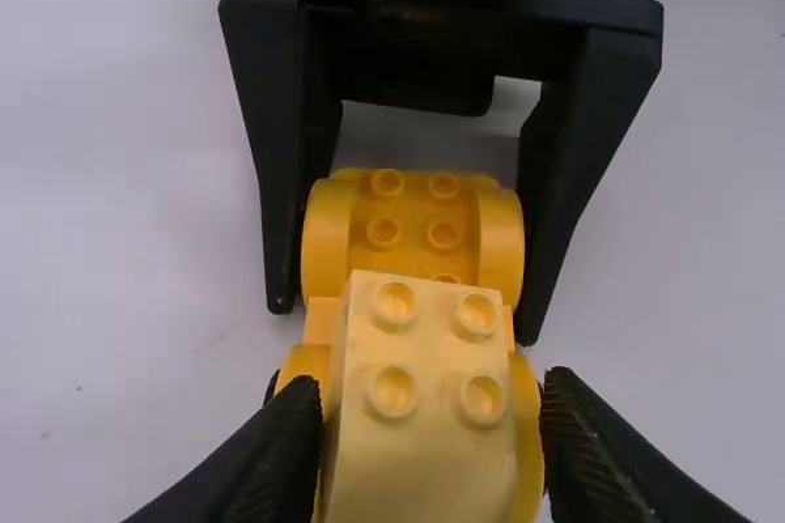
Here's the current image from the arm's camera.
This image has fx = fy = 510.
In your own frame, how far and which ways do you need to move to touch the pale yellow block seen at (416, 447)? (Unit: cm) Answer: Left 0.3 centimeters, down 0.1 centimeters, back 1.0 centimeters.
